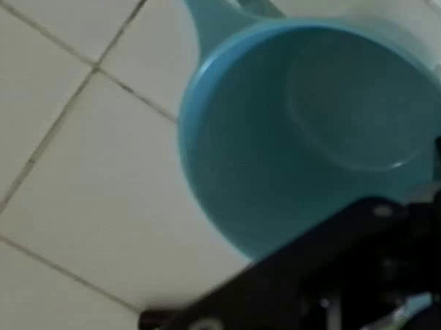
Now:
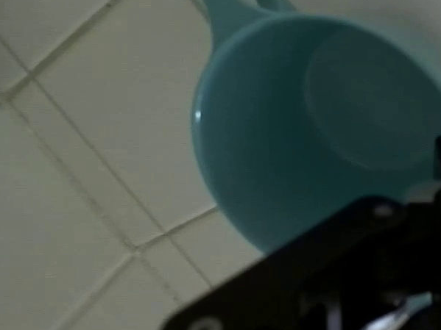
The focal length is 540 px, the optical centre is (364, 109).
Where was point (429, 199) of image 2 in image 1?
on the gripper
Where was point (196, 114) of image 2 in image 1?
moved
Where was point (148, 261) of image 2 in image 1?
out of view
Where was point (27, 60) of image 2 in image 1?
out of view
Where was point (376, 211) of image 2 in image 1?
on the gripper
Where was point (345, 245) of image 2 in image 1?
on the gripper
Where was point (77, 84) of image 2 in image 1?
out of view
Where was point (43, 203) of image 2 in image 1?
out of view
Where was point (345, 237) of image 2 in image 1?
on the gripper
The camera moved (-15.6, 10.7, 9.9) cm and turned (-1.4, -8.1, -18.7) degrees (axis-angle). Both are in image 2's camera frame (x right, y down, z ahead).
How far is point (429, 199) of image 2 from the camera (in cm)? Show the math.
Same point in image 1: it moves with the camera, so can't triangulate
Depth by eye: about 13.3 cm
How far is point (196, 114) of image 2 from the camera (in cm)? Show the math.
Same point in image 1: it moved, so can't triangulate
Depth by eye: about 17.9 cm
